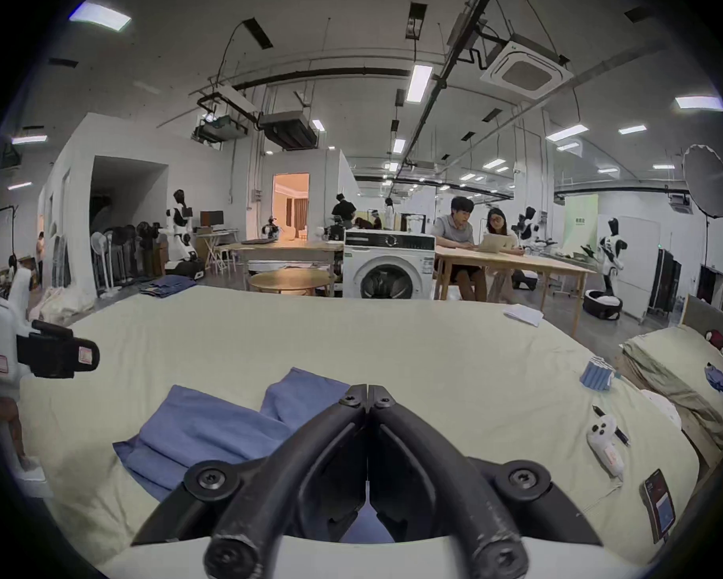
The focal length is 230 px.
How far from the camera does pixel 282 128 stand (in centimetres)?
425.3

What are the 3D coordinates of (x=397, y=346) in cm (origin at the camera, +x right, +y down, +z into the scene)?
(9.6, 15.1, 58.6)

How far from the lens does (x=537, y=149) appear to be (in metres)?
4.320

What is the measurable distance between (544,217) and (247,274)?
23.090 ft

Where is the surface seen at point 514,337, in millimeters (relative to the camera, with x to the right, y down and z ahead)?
(503, 159, 623)

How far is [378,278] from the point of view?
148.7 centimetres

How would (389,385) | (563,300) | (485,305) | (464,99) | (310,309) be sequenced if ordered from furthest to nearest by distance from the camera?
1. (464,99)
2. (563,300)
3. (485,305)
4. (310,309)
5. (389,385)

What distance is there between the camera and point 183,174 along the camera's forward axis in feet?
11.909

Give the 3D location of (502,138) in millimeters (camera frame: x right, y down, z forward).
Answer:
(4528, -4882, 5233)

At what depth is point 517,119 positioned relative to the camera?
3.829 m

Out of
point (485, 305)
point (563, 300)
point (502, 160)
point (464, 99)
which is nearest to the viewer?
point (485, 305)

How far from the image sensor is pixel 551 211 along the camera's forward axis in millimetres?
4633

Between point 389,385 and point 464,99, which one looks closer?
point 389,385

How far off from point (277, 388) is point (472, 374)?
41.8 cm

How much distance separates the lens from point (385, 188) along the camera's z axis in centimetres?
772.2

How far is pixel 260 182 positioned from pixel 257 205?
721mm

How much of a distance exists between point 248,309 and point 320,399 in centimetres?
56.4

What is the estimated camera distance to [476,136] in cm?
671.1

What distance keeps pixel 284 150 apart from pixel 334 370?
22.958 ft

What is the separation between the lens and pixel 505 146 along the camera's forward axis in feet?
17.518

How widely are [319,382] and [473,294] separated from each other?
6.469ft

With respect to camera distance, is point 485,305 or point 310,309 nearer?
point 310,309
